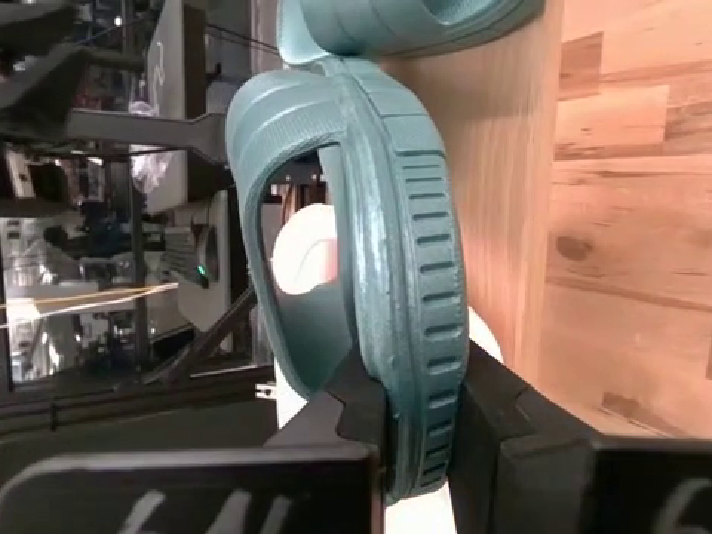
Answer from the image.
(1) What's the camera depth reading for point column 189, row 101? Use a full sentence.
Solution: Point column 189, row 101 appears at a camera distance of 102.8 cm.
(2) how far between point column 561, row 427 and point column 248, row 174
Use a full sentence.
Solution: The actual distance between point column 561, row 427 and point column 248, row 174 is close to 7.4 cm.
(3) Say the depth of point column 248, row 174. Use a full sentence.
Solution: From the lens, point column 248, row 174 is about 9.9 cm away.
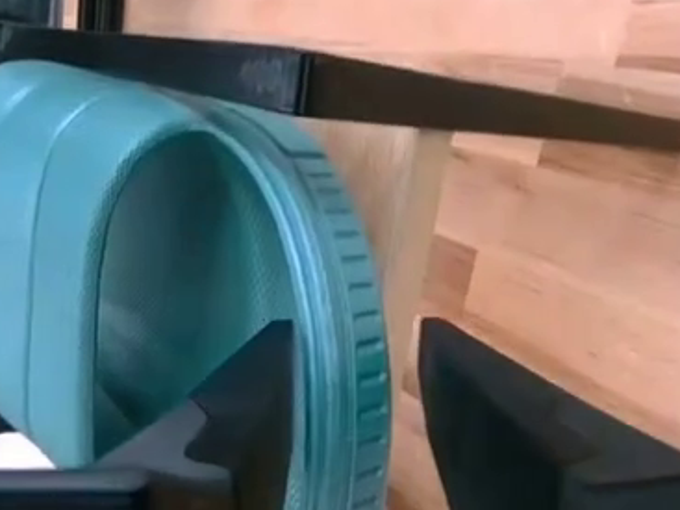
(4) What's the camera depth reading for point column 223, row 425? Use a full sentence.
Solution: Point column 223, row 425 appears at a camera distance of 6.6 cm.
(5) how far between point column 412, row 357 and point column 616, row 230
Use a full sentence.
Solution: The actual distance between point column 412, row 357 and point column 616, row 230 is close to 12.4 cm.
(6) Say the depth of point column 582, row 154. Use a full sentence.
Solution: From the lens, point column 582, row 154 is about 25.2 cm away.
